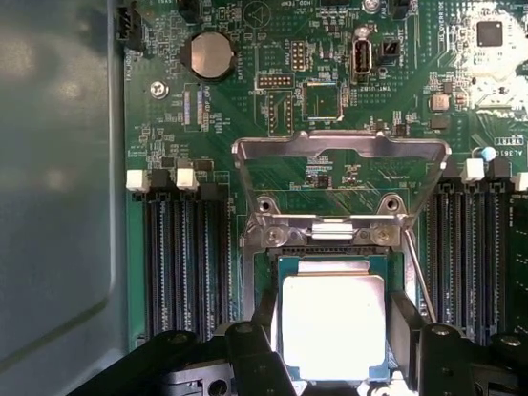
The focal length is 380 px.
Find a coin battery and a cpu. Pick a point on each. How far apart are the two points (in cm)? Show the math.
Coin battery: at (210, 53), depth: about 16.4 cm
Cpu: at (331, 317), depth: about 13.9 cm
Difference in the image plane: about 11.8 cm
Depth difference = 16.4 - 13.9 = 2.5 cm
Straight-line distance = sqrt(difference in the image plane^2 + depth difference^2) = sqrt(11.8^2 + 2.5^2) = 12.1 cm
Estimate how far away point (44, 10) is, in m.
0.123
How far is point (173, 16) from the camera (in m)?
0.169
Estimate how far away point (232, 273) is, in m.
0.168
